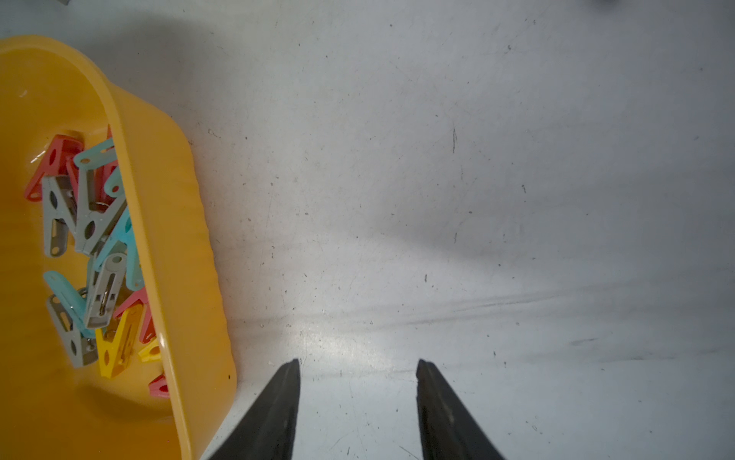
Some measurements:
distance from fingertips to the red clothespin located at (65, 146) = 0.25 m
